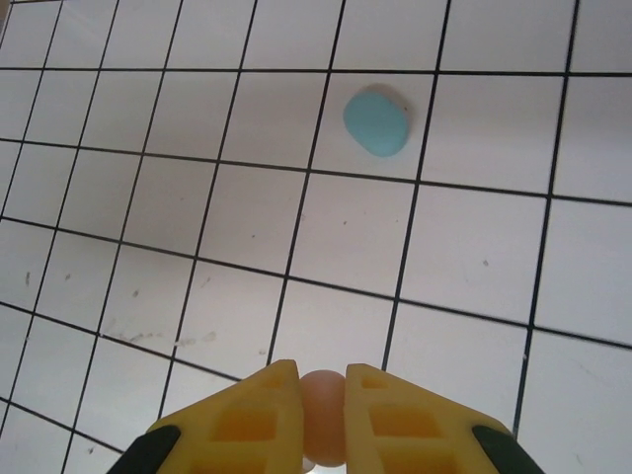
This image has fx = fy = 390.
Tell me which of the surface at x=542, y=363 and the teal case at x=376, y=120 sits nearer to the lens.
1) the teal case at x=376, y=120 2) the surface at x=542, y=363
2) the surface at x=542, y=363

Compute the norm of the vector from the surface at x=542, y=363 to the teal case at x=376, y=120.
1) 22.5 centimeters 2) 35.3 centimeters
1) 22.5 centimeters

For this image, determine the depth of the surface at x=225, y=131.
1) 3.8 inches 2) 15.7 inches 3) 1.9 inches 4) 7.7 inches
2) 15.7 inches

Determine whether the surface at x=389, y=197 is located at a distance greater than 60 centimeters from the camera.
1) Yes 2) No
2) No

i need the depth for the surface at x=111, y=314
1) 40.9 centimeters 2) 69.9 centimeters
1) 40.9 centimeters

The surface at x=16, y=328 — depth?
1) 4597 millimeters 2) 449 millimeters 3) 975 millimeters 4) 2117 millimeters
2) 449 millimeters

